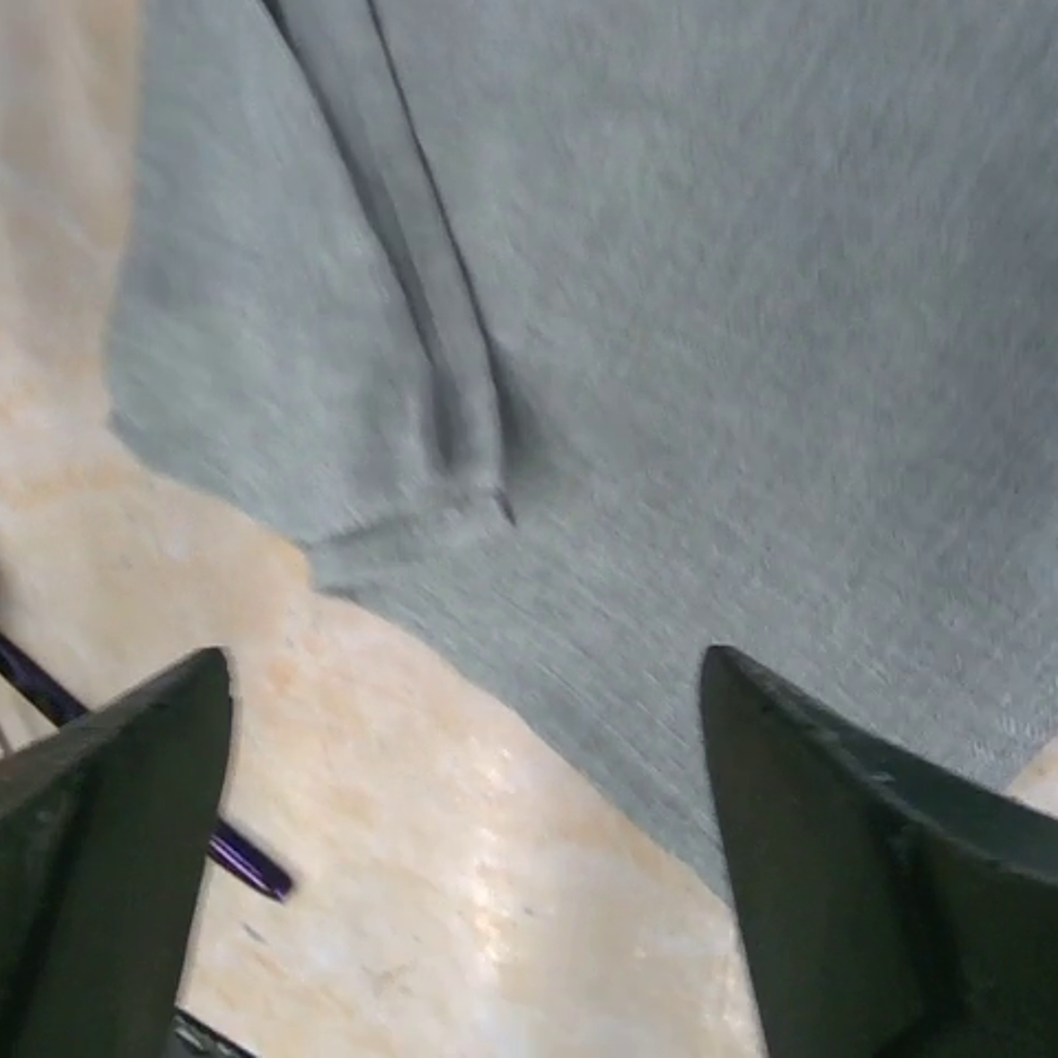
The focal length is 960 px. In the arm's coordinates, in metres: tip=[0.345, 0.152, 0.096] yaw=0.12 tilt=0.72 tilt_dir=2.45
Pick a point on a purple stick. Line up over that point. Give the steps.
Purple stick: pixel (241, 858)
Spot straight below the gripper: (657, 518)
Error right in the image ≈ -0.153 m
Error up in the image ≈ -0.164 m
Image right, in the arm's axes = (cos(yaw), sin(yaw)) = (cos(0.12), sin(0.12)) = (0.993, 0.120)
Image up, in the arm's axes = (-sin(yaw), cos(yaw)) = (-0.120, 0.993)
Move = error right × image right + error up × image up = -0.153 × (0.993, 0.120) + (-0.164) × (-0.120, 0.993) = (-0.132, -0.181) m
New position = tip + move = (0.345, 0.152) + (-0.132, -0.181) = (0.213, -0.029) m
Length of the move = √((-0.132)² + (-0.181)²) = 0.224 m
Lined up before moving (within 0.02 m)? 0.224 ≥ 0.02, so no
